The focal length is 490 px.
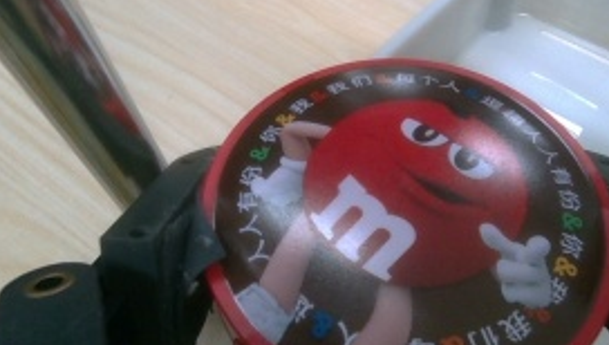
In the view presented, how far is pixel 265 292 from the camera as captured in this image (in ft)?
0.23

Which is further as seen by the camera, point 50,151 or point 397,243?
point 50,151

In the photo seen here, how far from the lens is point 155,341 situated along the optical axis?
0.234 ft

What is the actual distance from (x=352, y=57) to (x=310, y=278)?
7.93 inches

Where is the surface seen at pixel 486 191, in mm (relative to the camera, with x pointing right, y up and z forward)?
(30, -3, 77)

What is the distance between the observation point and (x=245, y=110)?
242 mm

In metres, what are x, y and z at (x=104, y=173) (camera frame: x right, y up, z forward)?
(-0.028, 0.000, 0.071)

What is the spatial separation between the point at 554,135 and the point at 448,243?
1.23 inches

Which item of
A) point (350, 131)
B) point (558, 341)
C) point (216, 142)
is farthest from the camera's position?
point (216, 142)

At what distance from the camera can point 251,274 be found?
72 mm

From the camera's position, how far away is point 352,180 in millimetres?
80

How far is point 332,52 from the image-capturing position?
10.16 inches

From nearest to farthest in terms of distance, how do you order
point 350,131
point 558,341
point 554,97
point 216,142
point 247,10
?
1. point 558,341
2. point 350,131
3. point 554,97
4. point 216,142
5. point 247,10

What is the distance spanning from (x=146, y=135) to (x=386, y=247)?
0.150 ft

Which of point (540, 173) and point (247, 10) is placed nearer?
point (540, 173)

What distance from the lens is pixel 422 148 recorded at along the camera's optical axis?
0.08m

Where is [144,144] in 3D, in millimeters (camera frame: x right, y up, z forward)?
(-25, 5, 79)

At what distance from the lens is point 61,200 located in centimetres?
22.5

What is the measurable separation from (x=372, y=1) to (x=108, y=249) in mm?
247

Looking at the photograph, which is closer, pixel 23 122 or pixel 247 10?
pixel 23 122

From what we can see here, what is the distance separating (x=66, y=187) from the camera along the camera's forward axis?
0.23 m

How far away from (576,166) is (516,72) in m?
0.13
